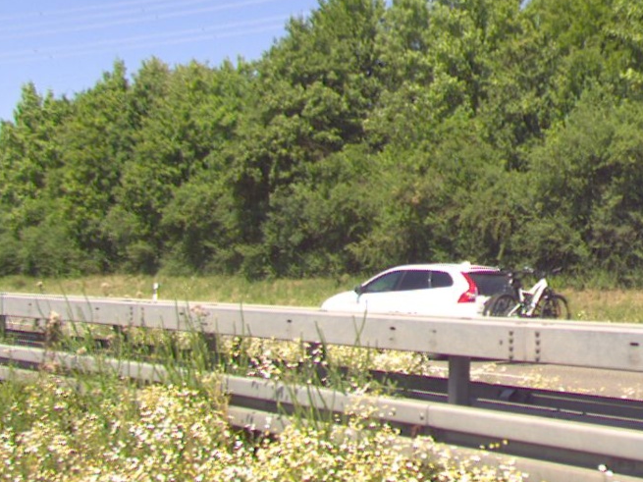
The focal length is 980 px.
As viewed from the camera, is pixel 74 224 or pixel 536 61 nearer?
pixel 536 61

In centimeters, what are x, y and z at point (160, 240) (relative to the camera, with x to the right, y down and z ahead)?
(-848, -7, 5664)

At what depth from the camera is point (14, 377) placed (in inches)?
355

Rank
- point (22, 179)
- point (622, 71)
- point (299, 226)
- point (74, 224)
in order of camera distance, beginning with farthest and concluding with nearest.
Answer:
point (22, 179)
point (74, 224)
point (299, 226)
point (622, 71)

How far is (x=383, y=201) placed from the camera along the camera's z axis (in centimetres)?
3845

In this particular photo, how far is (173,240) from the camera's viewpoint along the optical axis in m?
54.9

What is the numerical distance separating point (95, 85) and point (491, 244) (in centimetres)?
3808

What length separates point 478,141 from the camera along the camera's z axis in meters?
39.2

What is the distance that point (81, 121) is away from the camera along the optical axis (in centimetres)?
6451

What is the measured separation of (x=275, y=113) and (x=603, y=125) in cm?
1906

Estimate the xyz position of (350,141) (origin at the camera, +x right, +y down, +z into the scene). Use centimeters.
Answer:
(154, -479, 4943)

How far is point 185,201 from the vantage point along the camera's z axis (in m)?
52.4

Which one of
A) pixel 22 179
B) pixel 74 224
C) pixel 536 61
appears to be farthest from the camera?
pixel 22 179

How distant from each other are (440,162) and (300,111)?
10815 mm

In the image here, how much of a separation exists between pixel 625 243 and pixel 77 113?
48.2 metres

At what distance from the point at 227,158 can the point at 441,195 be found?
14.0 metres

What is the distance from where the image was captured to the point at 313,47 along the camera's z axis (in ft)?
158

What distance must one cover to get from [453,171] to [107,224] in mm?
29249

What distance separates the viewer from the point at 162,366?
767 cm

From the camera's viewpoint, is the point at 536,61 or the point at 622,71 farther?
the point at 536,61

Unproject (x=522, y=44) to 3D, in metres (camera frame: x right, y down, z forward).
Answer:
(7.76, -7.46, 37.41)

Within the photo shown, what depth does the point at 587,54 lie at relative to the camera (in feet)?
122
